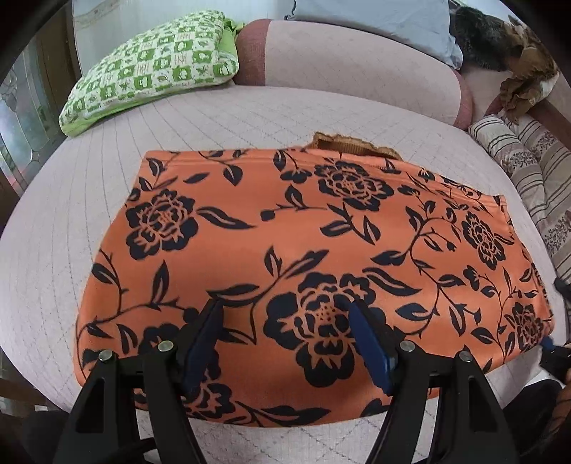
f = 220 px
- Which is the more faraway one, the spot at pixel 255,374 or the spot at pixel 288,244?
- the spot at pixel 288,244
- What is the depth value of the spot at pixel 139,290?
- approx. 5 in
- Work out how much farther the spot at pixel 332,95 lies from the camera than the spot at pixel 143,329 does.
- approx. 13 in
